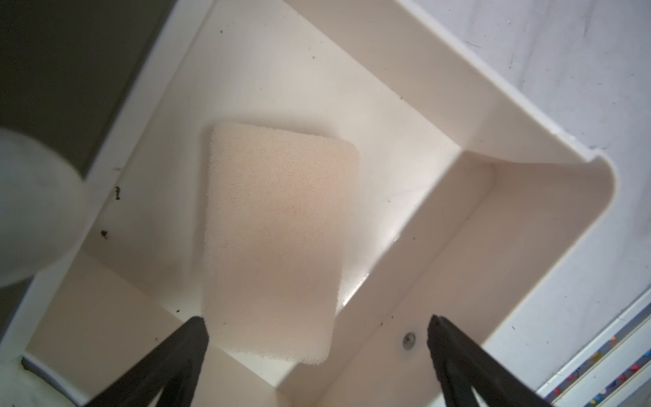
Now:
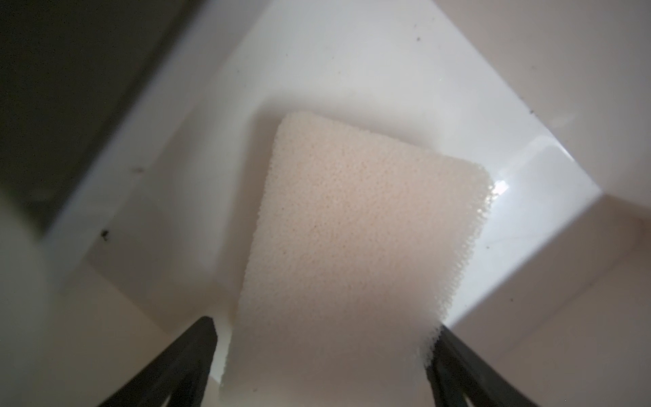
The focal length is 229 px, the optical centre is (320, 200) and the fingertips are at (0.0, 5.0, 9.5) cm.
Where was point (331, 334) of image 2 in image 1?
[271, 272]
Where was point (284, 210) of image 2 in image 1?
[224, 190]
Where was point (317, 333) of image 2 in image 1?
[261, 273]
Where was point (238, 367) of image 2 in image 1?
[211, 309]
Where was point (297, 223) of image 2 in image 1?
[234, 197]
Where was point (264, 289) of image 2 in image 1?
[219, 248]
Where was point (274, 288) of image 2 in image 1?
[225, 246]
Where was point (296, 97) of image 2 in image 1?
[233, 111]
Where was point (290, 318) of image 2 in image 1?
[240, 265]
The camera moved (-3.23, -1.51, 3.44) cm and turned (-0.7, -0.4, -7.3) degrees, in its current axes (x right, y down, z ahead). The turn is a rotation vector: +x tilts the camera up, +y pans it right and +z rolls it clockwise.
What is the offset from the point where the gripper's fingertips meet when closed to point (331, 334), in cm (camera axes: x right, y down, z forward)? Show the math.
Match in image 1: (271, 272)
Lens distortion: small
Corrected for the turn = (271, 272) rotated by (0.7, 0.4, 7.3) degrees = (264, 262)
Shift in y = 262 - 334 = -72 px
Pixels from centre = 262 - 200 = 62 px
Depth = (focal length * move down - pixels from centre * move ahead) / shift = (229 * (-1.51) - 62 * 3.44) / (-72) = (-345.79 - 213.28) / (-72) = -559.07 / (-72) = 7.8 cm
Right of the camera: about 0.4 cm
Down from the camera: about 4.3 cm
From the fingertips = (right, down, depth) - fingertips = (0.4, 4.3, 7.8) - (0.0, 5.0, 9.5) = (0.4, -0.7, -1.7) cm
Would the fingertips close on that exact spot? maybe
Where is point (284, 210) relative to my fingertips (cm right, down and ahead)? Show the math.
Match in image 1: (224, 190)
Lens distortion: small
Corrected for the turn = (224, 190) rotated by (0.7, 0.4, 7.3) degrees = (228, 175)
Shift in x = 228 - 284 = -56 px
Pixels from centre = 228 - 320 = -92 px
Depth = (focal length * move right - pixels from centre * move ahead) / shift = (229 * (-3.23) - (-92) * 3.44) / (-56) = (-739.67 - (-316.48)) / (-56) = -423.19 / (-56) = 7.6 cm
Right of the camera = (x - centre x) * depth / focal length = (284 - 320) * 7.6 / 229 = -1.2 cm
Down from the camera = (y - centre y) * depth / focal length = (210 - 200) * 7.6 / 229 = 0.3 cm
From the fingertips = (right, down, depth) - fingertips = (-1.2, 0.3, 7.6) - (0.0, 5.0, 9.5) = (-1.2, -4.7, -1.9) cm
Would the fingertips close on that exact spot? no
